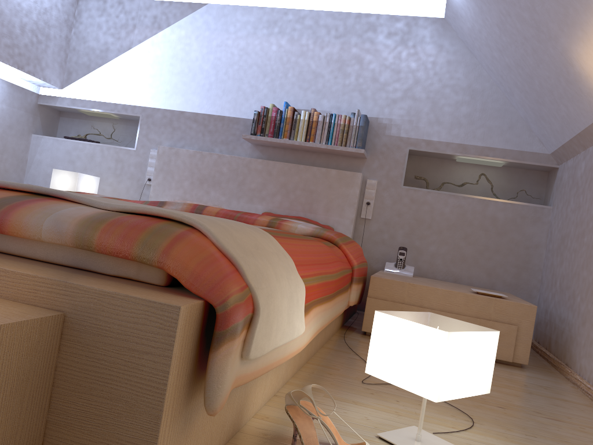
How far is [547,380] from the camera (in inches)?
96.3

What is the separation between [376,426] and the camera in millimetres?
1448

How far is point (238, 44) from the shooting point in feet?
13.4

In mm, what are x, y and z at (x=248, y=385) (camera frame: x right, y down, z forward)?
(-119, 406, 1282)

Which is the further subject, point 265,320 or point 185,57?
point 185,57

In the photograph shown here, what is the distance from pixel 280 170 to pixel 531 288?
1.95 m

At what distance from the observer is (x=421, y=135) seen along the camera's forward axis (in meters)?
3.73

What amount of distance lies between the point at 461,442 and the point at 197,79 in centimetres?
349

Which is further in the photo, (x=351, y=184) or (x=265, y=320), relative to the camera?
(x=351, y=184)

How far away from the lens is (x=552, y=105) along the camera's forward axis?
298 cm

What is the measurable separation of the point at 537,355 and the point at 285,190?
1996 mm

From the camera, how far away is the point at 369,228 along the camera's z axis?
3780mm

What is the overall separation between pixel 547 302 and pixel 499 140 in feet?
3.77

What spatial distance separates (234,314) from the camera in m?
0.92

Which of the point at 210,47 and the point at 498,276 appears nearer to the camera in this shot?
the point at 498,276

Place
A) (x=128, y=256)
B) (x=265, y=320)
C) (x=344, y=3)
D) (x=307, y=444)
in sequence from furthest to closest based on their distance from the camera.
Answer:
(x=344, y=3) → (x=307, y=444) → (x=265, y=320) → (x=128, y=256)

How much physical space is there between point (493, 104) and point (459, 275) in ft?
4.03

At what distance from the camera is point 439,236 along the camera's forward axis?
366 centimetres

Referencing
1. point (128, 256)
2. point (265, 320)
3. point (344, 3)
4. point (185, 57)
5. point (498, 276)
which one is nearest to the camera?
point (128, 256)

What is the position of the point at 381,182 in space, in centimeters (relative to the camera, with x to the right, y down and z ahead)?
(62, -29, 378)

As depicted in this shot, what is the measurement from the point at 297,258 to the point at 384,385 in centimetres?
65

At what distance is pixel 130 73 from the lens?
4306mm

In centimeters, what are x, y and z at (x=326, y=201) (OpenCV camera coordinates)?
(22, -15, 376)
